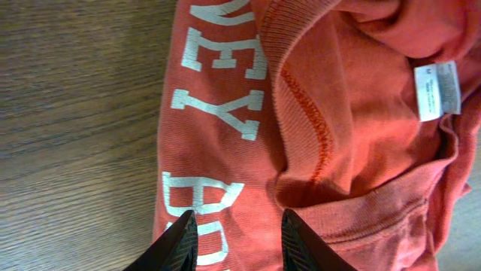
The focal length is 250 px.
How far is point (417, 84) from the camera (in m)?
0.14
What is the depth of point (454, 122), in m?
0.15
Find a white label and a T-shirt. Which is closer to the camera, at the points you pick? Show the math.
White label: pixel (437, 89), depth ≈ 14.8 cm
T-shirt: pixel (225, 135), depth ≈ 10.9 cm
Compare the depths: 10.9 < 14.8
Closer: T-shirt
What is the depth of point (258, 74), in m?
0.10
